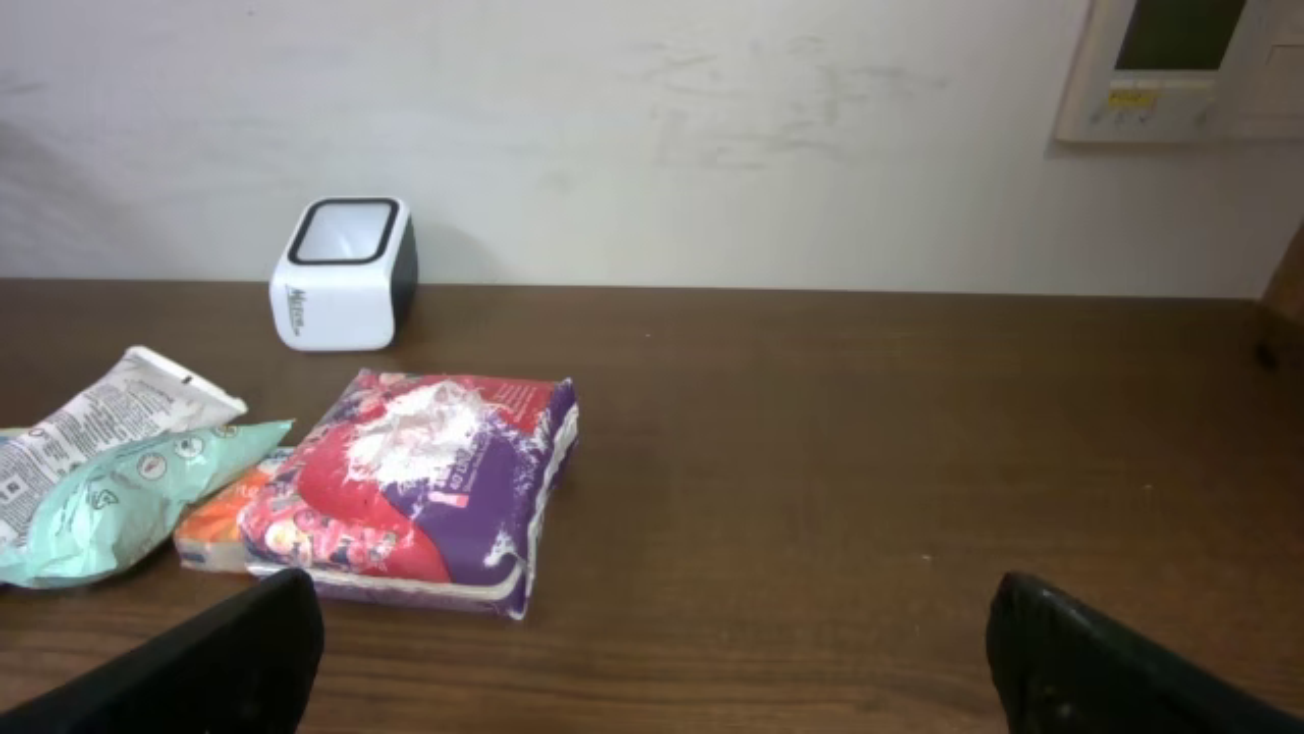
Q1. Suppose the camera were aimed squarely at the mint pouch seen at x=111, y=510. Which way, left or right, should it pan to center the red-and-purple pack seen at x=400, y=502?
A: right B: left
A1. A: right

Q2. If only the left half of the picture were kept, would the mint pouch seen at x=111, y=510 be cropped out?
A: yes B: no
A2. B: no

